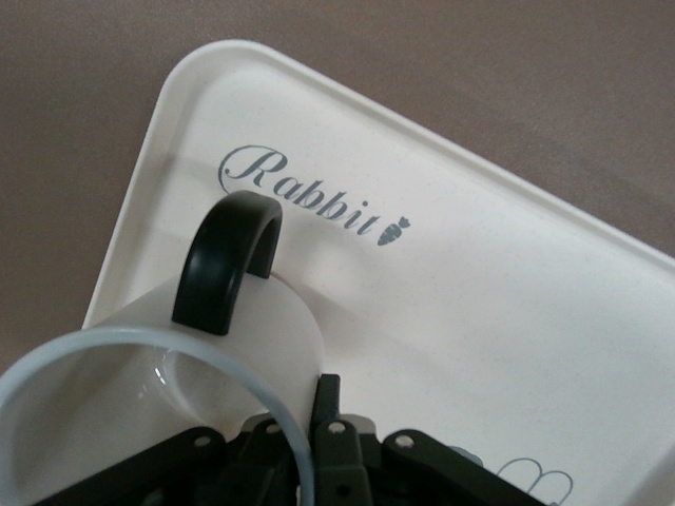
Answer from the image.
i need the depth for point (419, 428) Roughly 21.1 centimeters from the viewpoint.
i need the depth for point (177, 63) Roughly 17.1 centimeters from the viewpoint.
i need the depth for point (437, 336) Roughly 19.6 centimeters from the viewpoint.
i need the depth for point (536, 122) Roughly 17.3 centimeters from the viewpoint.
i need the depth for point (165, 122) Roughly 16.9 centimeters from the viewpoint.
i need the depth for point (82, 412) Roughly 14.7 centimeters from the viewpoint.
